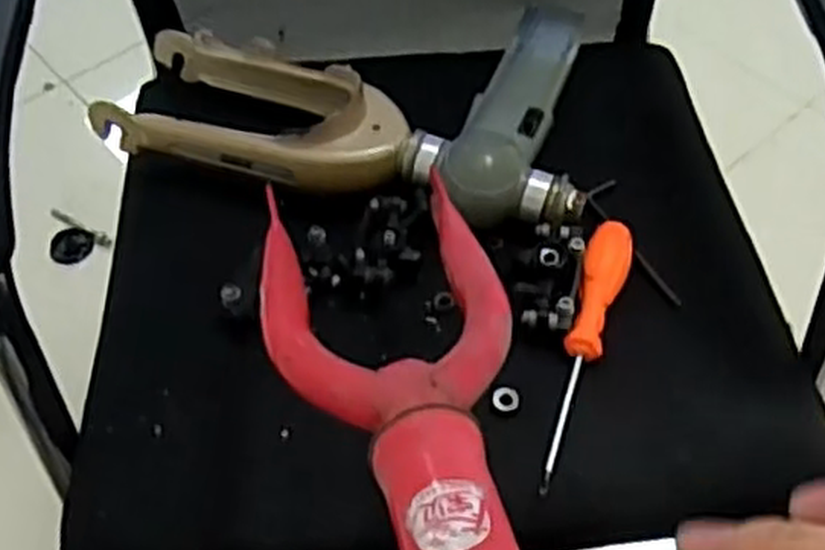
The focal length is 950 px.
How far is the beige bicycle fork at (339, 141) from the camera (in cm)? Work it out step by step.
Edge pixels: (89, 126), (552, 119)
Physical size ≈ 34.7 cm
Apparent size = sqrt((552 - 89)^2 + (126 - 119)^2) = 463 px
Distance from the camera = focal length * physical size / apparent size = 950 * 34.7 / 463 = 71.2 cm
